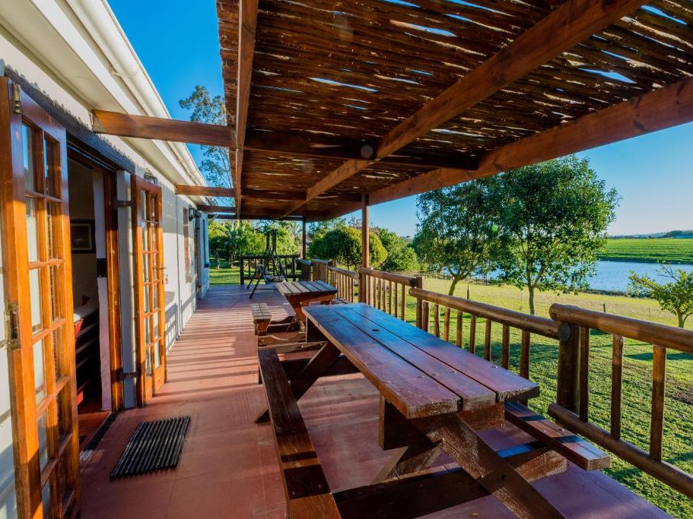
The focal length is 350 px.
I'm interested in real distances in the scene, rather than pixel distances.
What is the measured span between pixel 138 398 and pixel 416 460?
8.53ft

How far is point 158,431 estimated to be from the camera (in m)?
2.70

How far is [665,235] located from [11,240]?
788 inches

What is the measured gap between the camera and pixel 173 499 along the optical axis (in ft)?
6.53

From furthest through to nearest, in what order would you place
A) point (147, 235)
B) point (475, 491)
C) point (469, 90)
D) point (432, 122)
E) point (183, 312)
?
point (183, 312)
point (147, 235)
point (432, 122)
point (469, 90)
point (475, 491)

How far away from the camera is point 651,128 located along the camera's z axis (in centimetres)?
199

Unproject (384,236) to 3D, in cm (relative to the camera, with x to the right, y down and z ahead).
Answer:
(150, -90, 1371)

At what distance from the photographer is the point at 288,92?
2.12m

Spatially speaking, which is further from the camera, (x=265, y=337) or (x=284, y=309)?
(x=284, y=309)

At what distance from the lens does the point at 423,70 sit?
183cm

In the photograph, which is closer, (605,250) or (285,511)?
(285,511)

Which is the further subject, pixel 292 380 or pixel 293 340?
pixel 293 340

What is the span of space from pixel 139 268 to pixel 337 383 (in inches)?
83.0

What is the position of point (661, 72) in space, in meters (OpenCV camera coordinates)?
(1.58, -0.94, 1.75)

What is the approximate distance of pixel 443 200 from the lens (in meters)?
9.29

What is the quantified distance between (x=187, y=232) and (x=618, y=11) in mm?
7146

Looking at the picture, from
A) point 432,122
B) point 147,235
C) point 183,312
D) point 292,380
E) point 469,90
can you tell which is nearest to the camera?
point 469,90

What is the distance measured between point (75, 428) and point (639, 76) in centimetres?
352

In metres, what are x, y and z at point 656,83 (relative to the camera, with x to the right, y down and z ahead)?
(1.66, -0.94, 1.87)

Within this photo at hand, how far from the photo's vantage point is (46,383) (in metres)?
1.67

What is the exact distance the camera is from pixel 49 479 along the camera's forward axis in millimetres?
1655

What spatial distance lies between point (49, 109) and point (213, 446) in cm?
229

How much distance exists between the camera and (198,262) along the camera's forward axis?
862 centimetres
